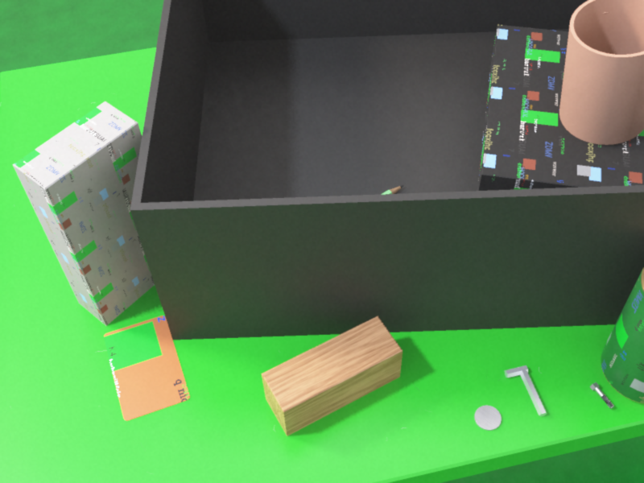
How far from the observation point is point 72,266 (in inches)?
24.93

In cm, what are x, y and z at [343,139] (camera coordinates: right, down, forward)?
(2.2, -10.4, 81.3)

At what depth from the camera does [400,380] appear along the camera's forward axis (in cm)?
64.6

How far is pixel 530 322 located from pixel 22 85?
0.598 metres

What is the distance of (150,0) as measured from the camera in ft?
6.724

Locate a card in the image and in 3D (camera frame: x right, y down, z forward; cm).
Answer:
(146,368), at (-14.5, 10.5, 65.8)

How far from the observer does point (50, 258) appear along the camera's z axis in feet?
2.403

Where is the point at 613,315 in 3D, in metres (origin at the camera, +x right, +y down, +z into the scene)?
(0.242, 0.062, 0.663)

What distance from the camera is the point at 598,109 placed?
69.8 centimetres

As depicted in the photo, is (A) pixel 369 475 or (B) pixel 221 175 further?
(B) pixel 221 175

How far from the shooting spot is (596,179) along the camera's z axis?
0.707 m

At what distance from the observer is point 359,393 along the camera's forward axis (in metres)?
0.630

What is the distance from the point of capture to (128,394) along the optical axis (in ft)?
2.113

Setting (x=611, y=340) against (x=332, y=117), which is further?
(x=332, y=117)

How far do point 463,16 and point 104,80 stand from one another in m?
0.407

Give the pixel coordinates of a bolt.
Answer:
(601, 394)

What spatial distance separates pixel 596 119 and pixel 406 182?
18.2 centimetres

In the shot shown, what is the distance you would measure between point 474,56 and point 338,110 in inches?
6.83

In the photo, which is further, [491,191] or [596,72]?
[596,72]
